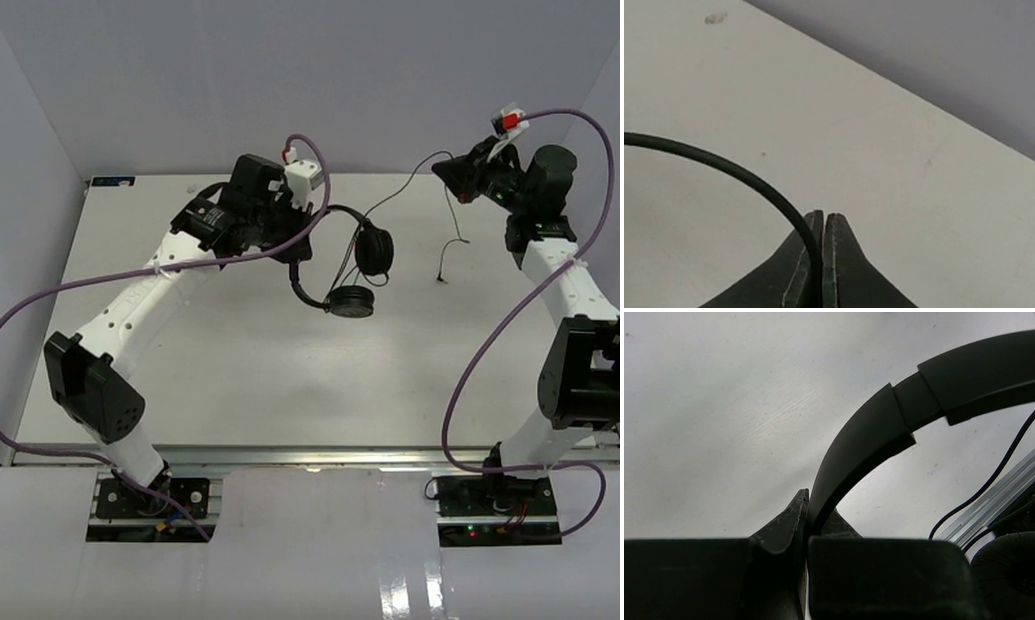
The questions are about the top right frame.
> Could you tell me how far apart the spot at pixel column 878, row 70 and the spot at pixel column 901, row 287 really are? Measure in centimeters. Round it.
Approximately 56 cm.
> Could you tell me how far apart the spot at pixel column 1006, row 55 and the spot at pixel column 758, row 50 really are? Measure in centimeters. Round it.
Approximately 33 cm.
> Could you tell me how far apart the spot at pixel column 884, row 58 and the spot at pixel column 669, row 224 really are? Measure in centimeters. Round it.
Approximately 30 cm.
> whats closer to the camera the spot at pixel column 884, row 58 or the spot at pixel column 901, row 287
The spot at pixel column 901, row 287.
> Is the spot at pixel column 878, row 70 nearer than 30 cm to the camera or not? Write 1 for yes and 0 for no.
0
